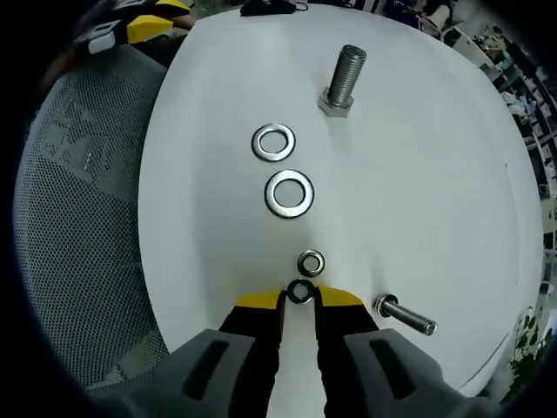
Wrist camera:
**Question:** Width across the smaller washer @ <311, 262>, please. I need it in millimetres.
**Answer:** 20 millimetres

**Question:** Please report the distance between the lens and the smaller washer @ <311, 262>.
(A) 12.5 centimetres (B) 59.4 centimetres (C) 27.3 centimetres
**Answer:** (A)

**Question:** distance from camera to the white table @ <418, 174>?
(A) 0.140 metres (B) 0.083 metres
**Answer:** (A)

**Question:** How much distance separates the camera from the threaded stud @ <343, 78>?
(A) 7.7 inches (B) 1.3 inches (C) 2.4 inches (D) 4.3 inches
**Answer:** (D)

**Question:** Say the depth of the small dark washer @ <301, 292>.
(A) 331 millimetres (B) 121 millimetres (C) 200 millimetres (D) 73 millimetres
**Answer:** (B)

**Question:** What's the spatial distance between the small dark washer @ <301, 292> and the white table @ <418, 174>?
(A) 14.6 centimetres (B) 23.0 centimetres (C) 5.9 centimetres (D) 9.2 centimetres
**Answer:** (A)

